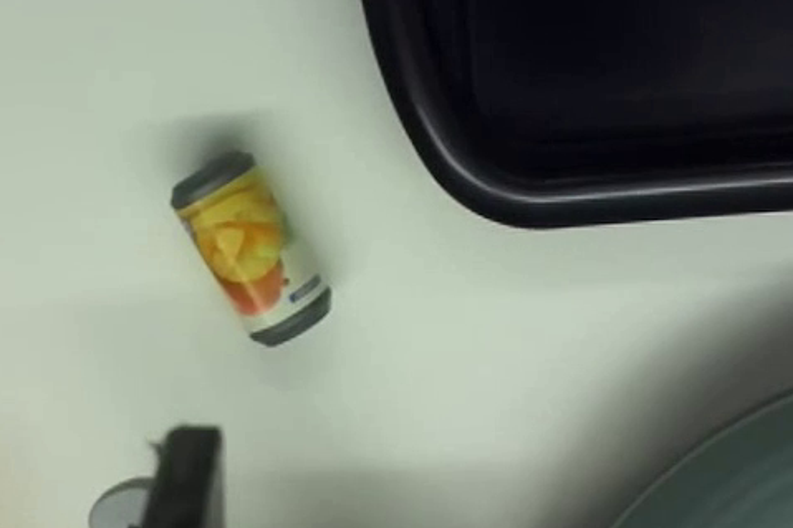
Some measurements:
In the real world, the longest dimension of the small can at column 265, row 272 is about 54 mm.
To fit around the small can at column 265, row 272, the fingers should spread 25 mm.
